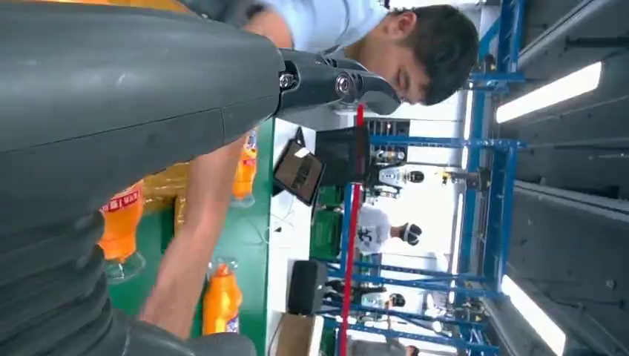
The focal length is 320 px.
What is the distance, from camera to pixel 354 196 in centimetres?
251.3

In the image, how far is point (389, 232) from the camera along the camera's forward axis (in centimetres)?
283.7
